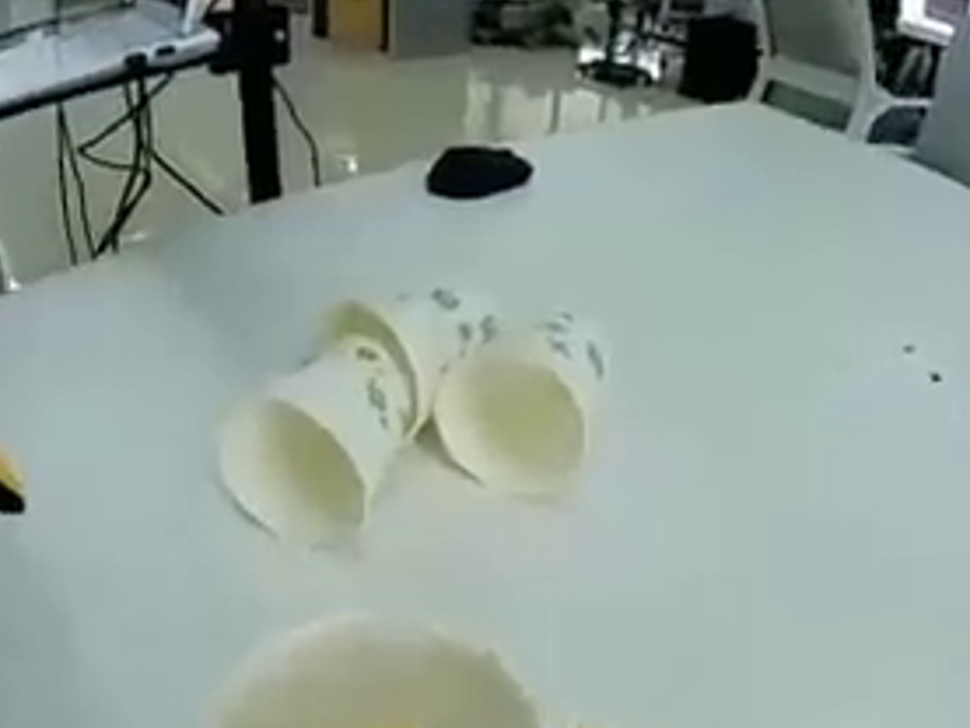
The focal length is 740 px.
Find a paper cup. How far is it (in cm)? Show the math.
Position in the image: (520, 404)
Edges: (496, 484), (536, 327)
Apparent span = sqrt((536 - 496)^2 + (484 - 327)^2) = 162 px
Actual span ≈ 7.7 cm
Depth = focal length * actual span / apparent span = 740 * 7.7 / 162 = 35.2 cm
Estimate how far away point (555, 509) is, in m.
0.337
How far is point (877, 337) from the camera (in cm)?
48.4
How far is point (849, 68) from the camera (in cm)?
179.7
